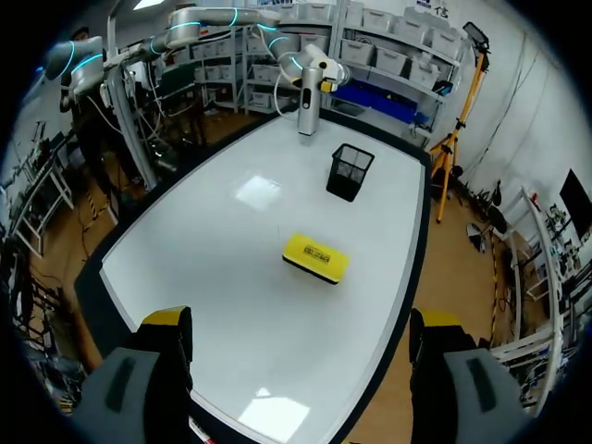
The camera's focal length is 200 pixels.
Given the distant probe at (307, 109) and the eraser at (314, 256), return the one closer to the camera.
Closer: the eraser

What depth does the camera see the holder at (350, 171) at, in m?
The depth is 0.379 m.

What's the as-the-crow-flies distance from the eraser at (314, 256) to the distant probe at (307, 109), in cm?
35.3 cm or so.

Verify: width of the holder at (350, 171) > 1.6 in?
yes

